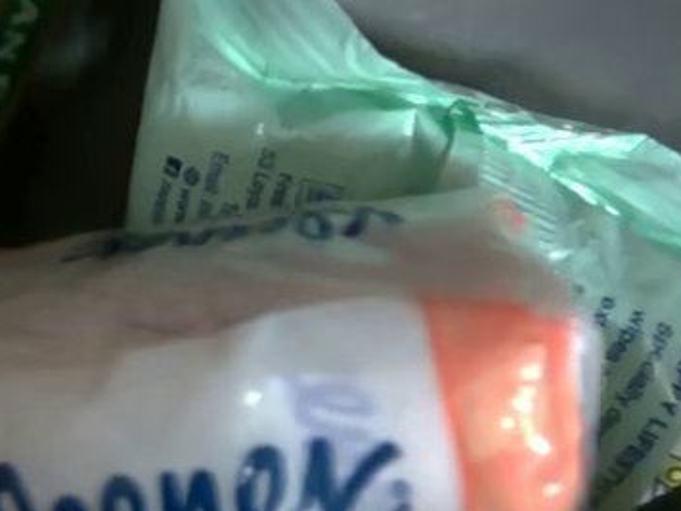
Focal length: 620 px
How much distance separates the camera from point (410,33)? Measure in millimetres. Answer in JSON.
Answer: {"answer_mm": 107}
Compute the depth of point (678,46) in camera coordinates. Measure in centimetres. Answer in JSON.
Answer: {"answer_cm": 12.0}
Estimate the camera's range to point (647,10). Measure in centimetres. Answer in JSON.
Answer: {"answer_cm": 11.6}
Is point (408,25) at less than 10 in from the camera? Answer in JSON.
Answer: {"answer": true}
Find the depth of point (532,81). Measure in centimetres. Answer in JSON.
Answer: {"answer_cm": 11.6}
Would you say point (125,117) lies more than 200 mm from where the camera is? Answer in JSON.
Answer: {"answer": false}
